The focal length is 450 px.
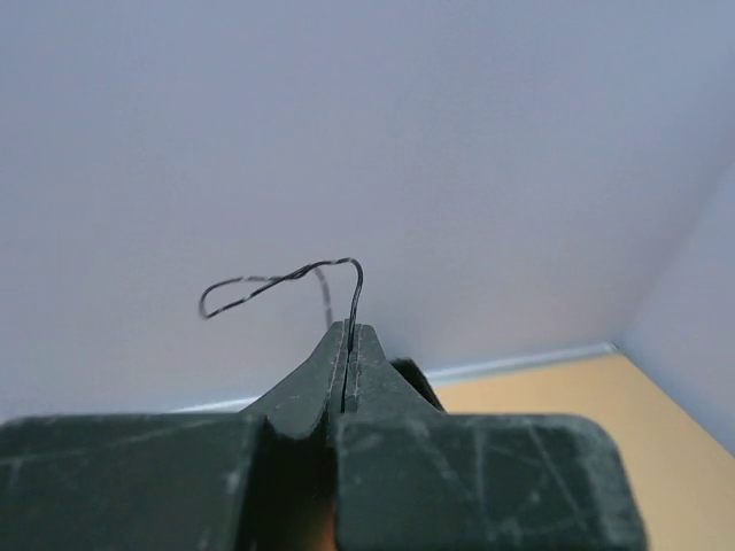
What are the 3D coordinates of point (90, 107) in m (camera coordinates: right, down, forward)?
(-0.267, -0.166, 0.423)

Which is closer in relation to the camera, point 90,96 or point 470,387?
point 90,96

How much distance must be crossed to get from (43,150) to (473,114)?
1.581 feet

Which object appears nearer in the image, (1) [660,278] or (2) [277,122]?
(2) [277,122]

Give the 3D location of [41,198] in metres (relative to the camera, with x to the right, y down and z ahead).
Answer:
(-0.336, -0.086, 0.455)

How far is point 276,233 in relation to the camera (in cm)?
57.8

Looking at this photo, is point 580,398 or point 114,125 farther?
point 580,398

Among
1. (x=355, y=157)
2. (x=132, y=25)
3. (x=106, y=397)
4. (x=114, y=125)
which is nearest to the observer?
(x=132, y=25)

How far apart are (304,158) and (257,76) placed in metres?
0.10

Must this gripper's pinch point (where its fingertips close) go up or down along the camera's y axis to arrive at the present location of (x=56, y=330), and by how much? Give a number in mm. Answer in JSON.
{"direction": "down", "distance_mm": 43}

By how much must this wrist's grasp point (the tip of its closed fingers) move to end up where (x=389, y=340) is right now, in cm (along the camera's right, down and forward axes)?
(3.9, 8.6, 63.8)

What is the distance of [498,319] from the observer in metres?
0.87

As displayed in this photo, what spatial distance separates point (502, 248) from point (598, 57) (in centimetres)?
30.1

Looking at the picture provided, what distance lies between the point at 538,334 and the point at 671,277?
0.30 meters

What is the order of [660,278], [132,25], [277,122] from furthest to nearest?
1. [660,278]
2. [277,122]
3. [132,25]

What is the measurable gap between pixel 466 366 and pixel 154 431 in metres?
0.91

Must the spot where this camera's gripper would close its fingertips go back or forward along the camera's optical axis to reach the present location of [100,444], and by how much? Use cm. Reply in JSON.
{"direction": "back", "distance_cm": 11.7}

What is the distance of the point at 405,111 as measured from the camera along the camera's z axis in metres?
0.54

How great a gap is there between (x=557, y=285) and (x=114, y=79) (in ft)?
2.55

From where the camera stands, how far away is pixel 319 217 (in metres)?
0.59

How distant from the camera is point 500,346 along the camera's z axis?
92.4 cm

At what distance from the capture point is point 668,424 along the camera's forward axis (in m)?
0.86

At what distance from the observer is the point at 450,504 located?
0.03 metres

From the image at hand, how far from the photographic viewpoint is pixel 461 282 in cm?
76.4

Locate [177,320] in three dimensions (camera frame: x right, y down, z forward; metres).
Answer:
(-0.261, 0.053, 0.604)

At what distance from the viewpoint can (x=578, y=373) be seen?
94.2cm

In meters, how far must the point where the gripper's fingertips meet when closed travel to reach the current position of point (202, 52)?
0.40
